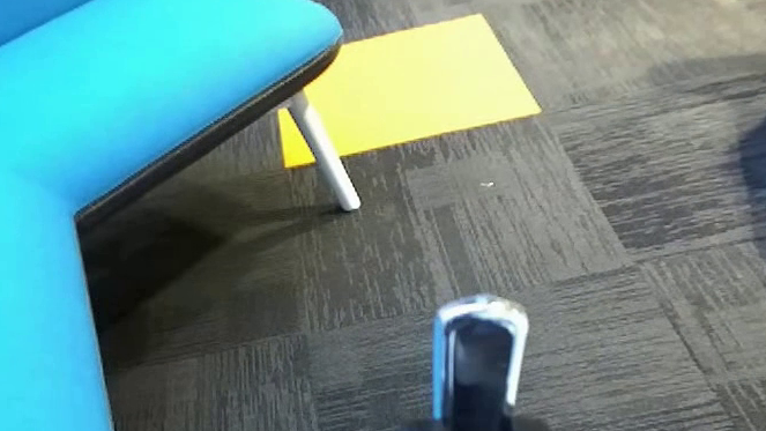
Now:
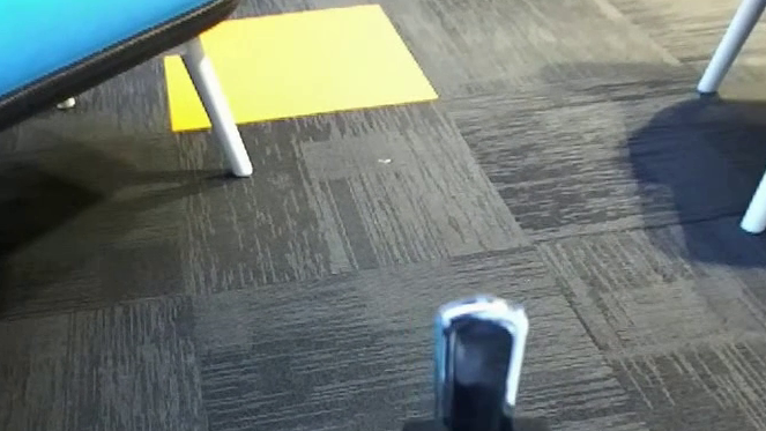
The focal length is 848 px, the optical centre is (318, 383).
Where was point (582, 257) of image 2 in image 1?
[687, 274]
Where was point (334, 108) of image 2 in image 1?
[437, 131]
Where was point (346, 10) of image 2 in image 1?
[448, 24]
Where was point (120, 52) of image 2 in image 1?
[230, 121]
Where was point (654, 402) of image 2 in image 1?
[759, 427]
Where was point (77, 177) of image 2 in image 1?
[200, 221]
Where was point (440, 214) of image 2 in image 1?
[543, 237]
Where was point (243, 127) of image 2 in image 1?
[349, 160]
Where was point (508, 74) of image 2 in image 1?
[613, 79]
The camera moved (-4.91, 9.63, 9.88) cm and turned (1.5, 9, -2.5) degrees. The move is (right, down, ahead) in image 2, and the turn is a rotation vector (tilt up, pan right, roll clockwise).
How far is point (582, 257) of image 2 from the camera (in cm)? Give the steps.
In image 1: (687, 274)
Lens distortion: small
Without the rotation = (687, 274) rotated by (-1.5, -9, 2.5) degrees = (540, 314)
Shift in y = 314 − 257 = 57 px
Pixels from centre = 314 − 383 = -69 px
Depth = (focal length × move down − pixels from centre × move ahead) ÷ shift = (848 × 9.63 − (-69) × 9.88) ÷ 57 = (8166.24 − (-681.72)) ÷ 57 = 8847.96 ÷ 57 = 155.2 cm
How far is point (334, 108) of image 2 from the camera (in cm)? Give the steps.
In image 1: (437, 131)
Lens distortion: small
Without the rotation = (437, 131) rotated by (-1.5, -9, 2.5) degrees = (313, 160)
Shift in y = 160 − 108 = 52 px
Pixels from centre = 160 − 383 = -223 px
Depth = (focal length × move down − pixels from centre × move ahead) ÷ shift = (848 × 9.63 − (-223) × 9.88) ÷ 52 = (8166.24 − (-2203.24)) ÷ 52 = 10369.48 ÷ 52 = 199.4 cm
